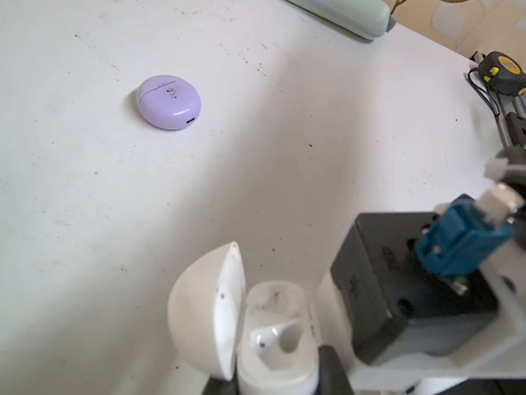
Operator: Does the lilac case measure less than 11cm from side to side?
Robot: yes
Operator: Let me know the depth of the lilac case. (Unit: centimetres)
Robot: 25.0cm
